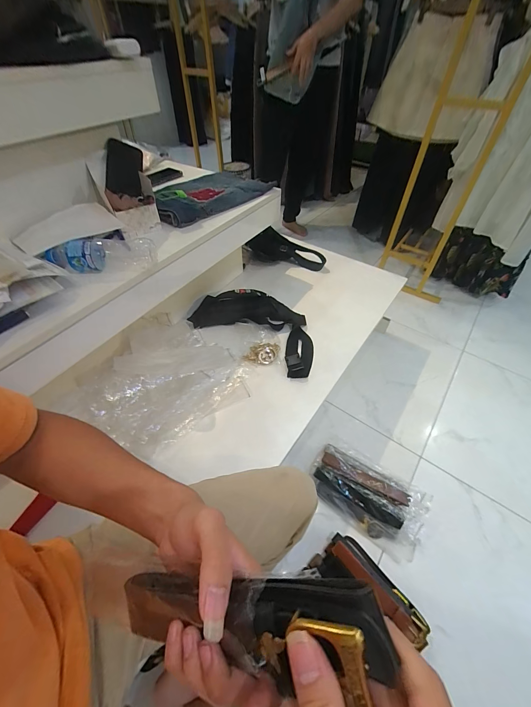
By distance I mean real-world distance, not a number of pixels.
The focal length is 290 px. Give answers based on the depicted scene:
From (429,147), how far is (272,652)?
5.667 ft

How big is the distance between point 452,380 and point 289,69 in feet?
4.985

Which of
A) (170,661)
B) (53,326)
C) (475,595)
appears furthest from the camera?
(475,595)

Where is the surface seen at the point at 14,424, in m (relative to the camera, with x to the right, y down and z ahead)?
(-0.258, 0.073, 0.296)

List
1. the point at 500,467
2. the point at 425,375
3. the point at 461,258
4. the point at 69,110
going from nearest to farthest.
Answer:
the point at 69,110, the point at 500,467, the point at 425,375, the point at 461,258

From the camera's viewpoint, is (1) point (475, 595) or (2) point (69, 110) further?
(1) point (475, 595)

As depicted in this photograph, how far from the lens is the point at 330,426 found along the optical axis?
1021mm

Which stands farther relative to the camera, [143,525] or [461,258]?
[461,258]

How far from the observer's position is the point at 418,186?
1.456 metres

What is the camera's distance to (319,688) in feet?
0.448

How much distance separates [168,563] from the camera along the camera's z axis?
0.257 m

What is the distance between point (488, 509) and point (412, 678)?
3.303 ft

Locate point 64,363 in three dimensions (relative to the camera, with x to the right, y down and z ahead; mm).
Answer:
(-380, 18, 544)

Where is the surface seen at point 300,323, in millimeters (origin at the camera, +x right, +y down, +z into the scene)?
(116, -100, 951)

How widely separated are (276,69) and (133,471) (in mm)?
1761

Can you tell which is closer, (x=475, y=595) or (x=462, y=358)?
(x=475, y=595)

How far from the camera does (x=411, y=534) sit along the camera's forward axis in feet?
2.591

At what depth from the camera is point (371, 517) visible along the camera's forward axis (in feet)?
2.713

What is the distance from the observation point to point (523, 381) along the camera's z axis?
1.215 metres

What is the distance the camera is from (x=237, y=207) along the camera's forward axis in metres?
0.830

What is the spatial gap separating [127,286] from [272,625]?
2.012ft

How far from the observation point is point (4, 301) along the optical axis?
45.6cm

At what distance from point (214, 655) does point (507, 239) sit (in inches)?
65.41
